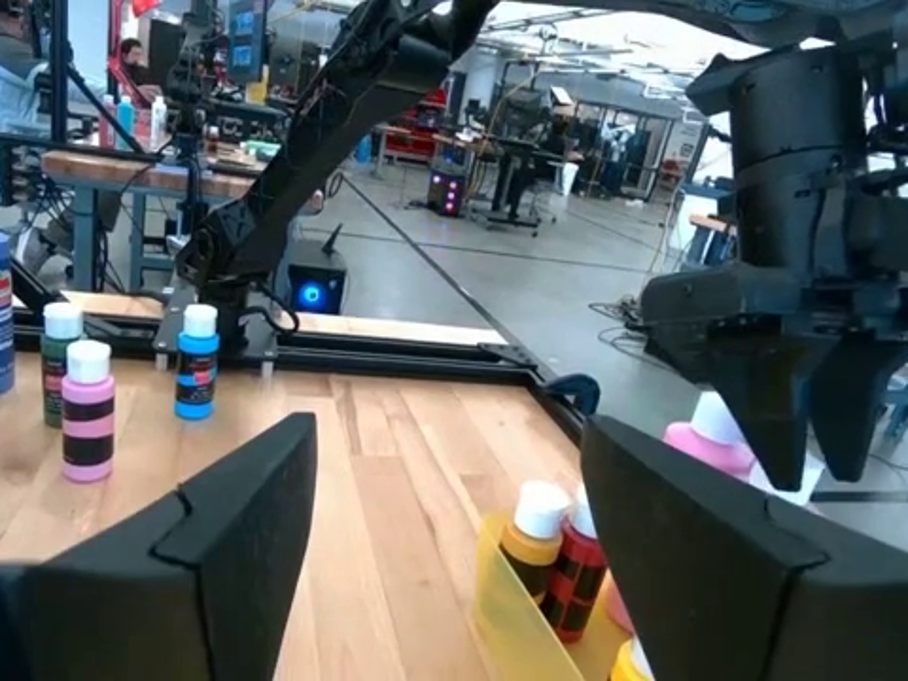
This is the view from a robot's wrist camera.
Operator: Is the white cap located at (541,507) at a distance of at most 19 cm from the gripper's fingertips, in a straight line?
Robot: No.
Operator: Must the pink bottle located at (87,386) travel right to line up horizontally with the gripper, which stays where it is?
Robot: Yes.
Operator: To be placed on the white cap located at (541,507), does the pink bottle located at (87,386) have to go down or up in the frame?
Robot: Down.
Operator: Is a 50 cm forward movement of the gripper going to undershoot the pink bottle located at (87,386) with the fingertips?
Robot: No.
